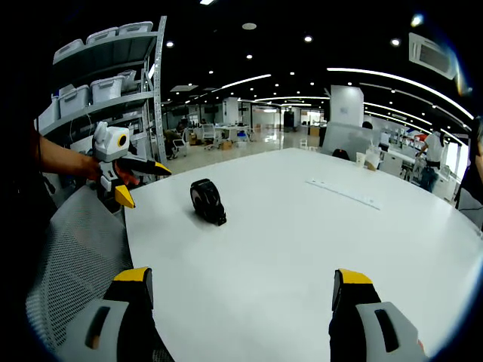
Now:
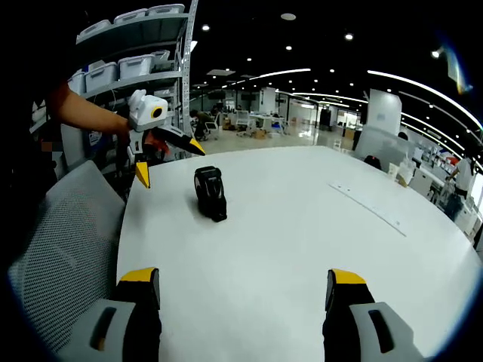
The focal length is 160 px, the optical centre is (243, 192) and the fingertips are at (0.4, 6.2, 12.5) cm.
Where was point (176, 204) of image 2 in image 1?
[176, 216]
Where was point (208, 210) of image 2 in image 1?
[209, 217]
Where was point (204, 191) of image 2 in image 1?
[204, 200]
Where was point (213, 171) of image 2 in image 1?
[209, 183]
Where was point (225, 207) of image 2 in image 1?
[223, 212]
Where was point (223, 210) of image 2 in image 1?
[222, 214]
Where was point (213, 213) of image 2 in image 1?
[214, 218]
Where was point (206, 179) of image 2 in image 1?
[204, 190]
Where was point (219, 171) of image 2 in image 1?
[212, 182]
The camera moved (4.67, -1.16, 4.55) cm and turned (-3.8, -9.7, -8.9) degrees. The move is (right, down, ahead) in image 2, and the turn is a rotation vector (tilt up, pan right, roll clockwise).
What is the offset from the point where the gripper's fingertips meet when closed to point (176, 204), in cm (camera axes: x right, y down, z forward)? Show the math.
Match in image 1: (176, 216)
Lens distortion: small
With the camera's turn undone = (176, 216) rotated by (3.8, 9.7, 8.9) degrees = (204, 196)
Shift in x = 204 - 176 = 28 px
Pixels from centre = 204 - 243 = -39 px
Depth = (focal length × move right - pixels from centre × move ahead) / shift = (160 × 4.67 - (-39) × 4.55) / 28 = (747.2 - (-177.45)) / 28 = 924.65 / 28 = 33.0 cm
Right of the camera ≈ -14.7 cm
Down from the camera ≈ 2.6 cm
From the fingertips = (right, down, depth) - fingertips = (-14.7, 2.6, 33.0) - (0.4, 6.2, 12.5) = (-15.1, -3.6, 20.5) cm
Is that point where the fingertips would close? no
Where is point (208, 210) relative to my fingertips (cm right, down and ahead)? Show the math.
Match in image 1: (209, 217)
Lens distortion: small
With the camera's turn undone = (209, 217) rotated by (3.8, 9.7, 8.9) degrees = (234, 202)
Shift in x = 234 - 208 = 26 px
Pixels from centre = 234 - 243 = -9 px
Depth = (focal length × move right - pixels from centre × move ahead) / shift = (160 × 4.67 - (-9) × 4.55) / 26 = (747.2 - (-40.95)) / 26 = 788.15 / 26 = 30.3 cm
Right of the camera ≈ -6.8 cm
Down from the camera ≈ 3.6 cm
From the fingertips = (right, down, depth) - fingertips = (-6.8, 3.6, 30.3) - (0.4, 6.2, 12.5) = (-7.2, -2.6, 17.8) cm
Is that point where the fingertips would close? no
